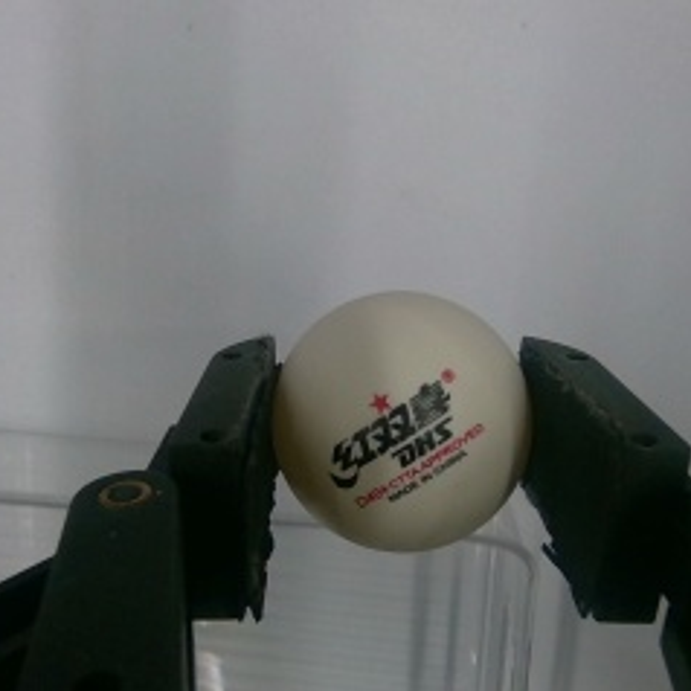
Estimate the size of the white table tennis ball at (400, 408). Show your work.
Real size ~ 3.7 cm
Edges: (400, 291), (400, 550)
Apparent size = 550 - 291 = 259 px
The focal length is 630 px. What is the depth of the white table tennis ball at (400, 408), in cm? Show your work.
Depth = focal length * real size / apparent size = 630 * 3.7 / 259 = 9.0 cm
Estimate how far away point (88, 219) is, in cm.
26.0
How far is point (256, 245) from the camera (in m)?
0.25
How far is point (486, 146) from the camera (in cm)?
23.4
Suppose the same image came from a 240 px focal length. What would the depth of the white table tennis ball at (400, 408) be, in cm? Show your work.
Depth = focal length * real size / apparent size = 240 * 3.7 / 259 = 3.4 cm
